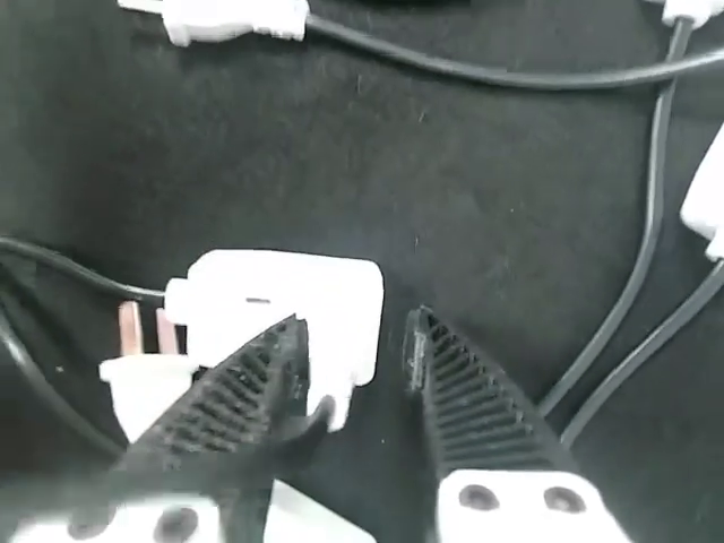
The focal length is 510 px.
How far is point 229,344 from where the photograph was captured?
13.5 cm

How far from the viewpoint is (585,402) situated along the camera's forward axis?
147mm

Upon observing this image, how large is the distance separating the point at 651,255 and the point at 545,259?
28mm

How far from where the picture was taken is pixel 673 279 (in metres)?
0.151

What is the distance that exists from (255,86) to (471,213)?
0.244 feet

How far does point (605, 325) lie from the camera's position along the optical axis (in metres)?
0.146

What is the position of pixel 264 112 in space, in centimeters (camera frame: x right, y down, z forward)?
(-2.7, -4.5, 15.3)

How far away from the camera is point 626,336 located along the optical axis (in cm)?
15.0

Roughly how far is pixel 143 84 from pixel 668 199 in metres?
0.159

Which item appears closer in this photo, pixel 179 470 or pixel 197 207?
pixel 179 470

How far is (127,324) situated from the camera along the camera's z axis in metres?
0.138

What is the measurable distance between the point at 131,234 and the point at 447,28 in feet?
0.367

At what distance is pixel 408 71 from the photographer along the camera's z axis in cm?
15.4

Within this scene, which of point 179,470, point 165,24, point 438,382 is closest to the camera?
point 179,470

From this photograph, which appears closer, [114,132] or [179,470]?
[179,470]

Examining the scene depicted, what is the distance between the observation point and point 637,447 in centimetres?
14.8

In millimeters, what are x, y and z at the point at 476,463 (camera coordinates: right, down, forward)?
(20, 33, 84)

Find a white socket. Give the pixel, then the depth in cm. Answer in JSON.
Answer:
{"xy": [329, 289], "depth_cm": 13.1}
